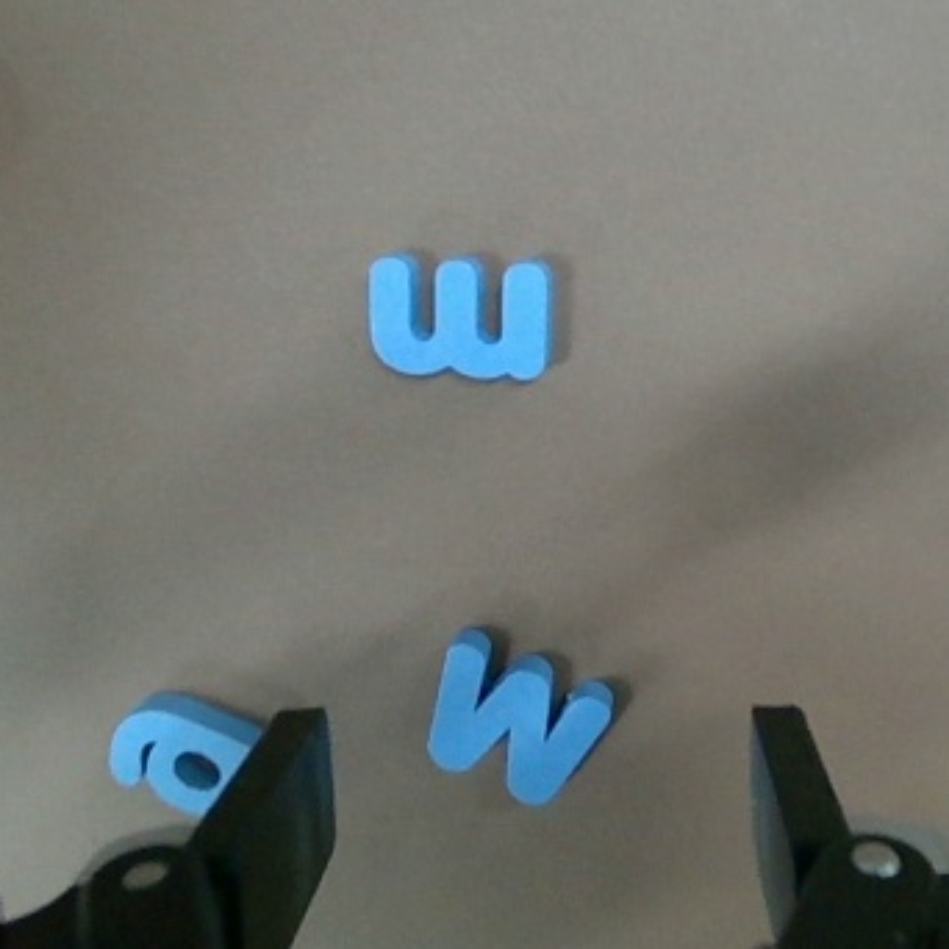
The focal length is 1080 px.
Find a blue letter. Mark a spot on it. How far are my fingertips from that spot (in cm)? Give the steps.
Where the fingertips would meet: pixel (540, 748), depth ≈ 16.4 cm
Blue letter: pixel (417, 345), depth ≈ 21.9 cm
Ahead = object depth − fingertip depth = 21.9 − 16.4 = 5.5 cm
Right of the fingertips ≈ -2.9 cm
Down from the fingertips ≈ -6.2 cm
Distance = √(ahead² + right² + down²) = √(5.5² + (-2.9)² + (-6.2)²) = 8.8 cm
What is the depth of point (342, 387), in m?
0.231
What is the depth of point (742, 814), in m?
0.247
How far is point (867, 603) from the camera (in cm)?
23.2
